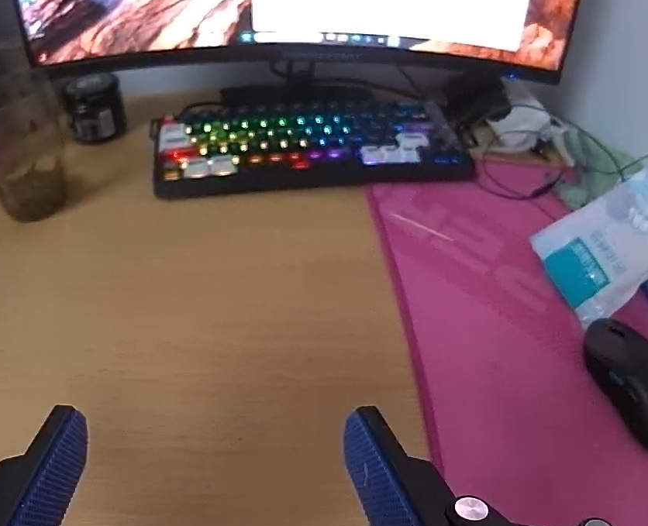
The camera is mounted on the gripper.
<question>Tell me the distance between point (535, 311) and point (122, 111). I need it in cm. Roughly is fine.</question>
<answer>approximately 45cm</answer>
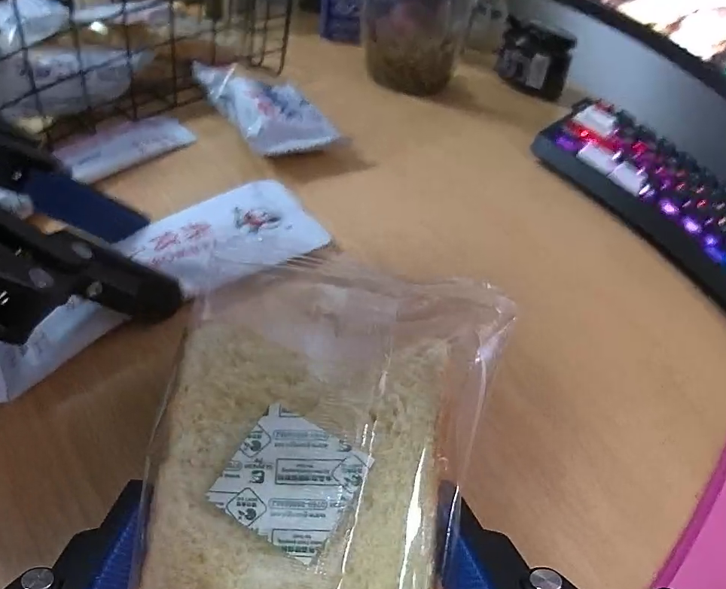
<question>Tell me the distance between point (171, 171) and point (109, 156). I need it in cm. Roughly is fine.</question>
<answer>approximately 4cm</answer>
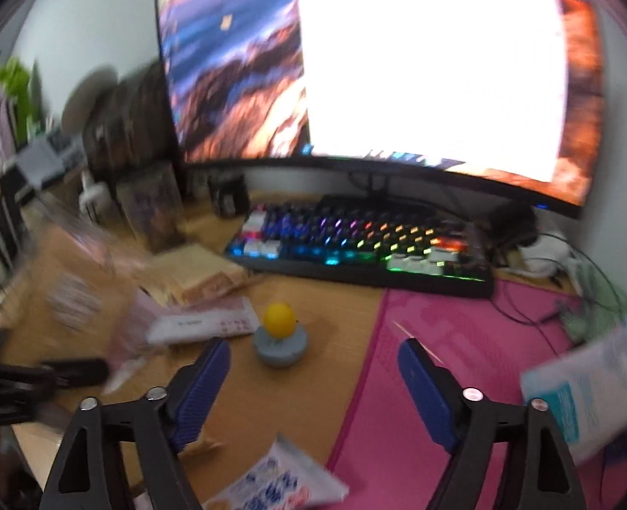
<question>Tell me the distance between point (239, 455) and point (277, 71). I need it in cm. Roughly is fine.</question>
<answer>approximately 35cm</answer>
